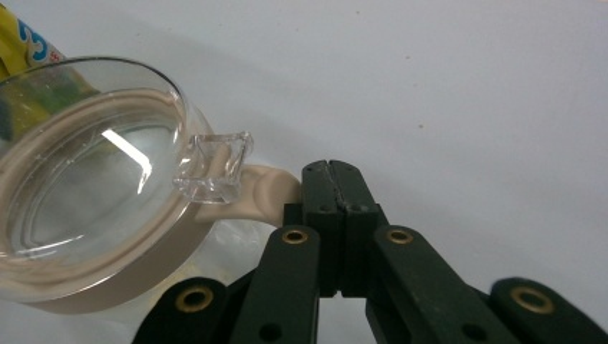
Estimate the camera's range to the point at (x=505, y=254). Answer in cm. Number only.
15.6
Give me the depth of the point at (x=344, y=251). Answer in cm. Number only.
7.6
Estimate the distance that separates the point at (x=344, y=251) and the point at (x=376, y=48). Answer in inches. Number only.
8.9
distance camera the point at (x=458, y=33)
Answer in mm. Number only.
256
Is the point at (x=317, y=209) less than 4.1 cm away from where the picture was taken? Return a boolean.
False
